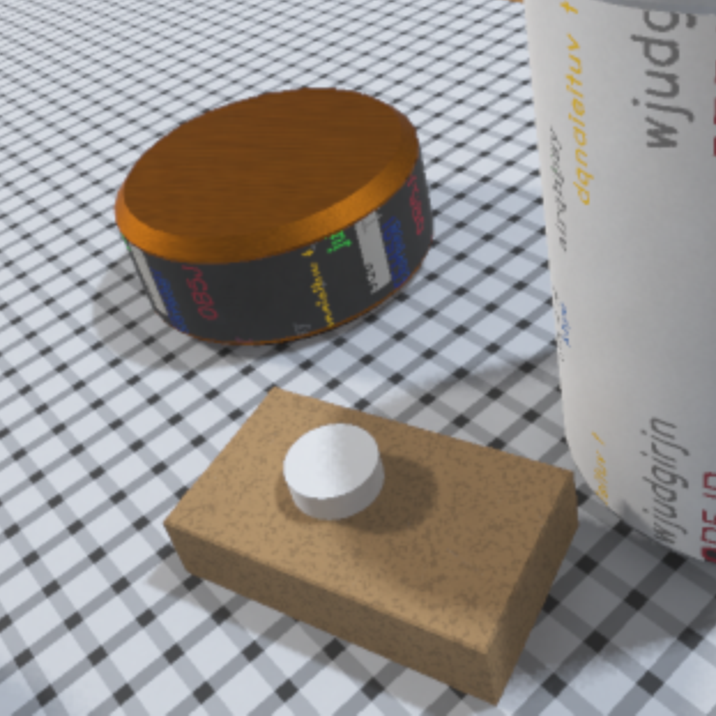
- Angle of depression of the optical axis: 41 deg
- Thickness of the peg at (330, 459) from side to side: 1.8 centimeters
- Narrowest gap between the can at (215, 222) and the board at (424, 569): 2.9 centimeters
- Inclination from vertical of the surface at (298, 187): 90 deg
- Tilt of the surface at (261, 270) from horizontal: 90 deg
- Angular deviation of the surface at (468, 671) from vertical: 0 deg
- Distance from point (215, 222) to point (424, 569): 10.4 centimeters
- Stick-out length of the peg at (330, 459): 0.6 centimeters
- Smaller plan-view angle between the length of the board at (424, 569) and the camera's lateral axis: 30 deg
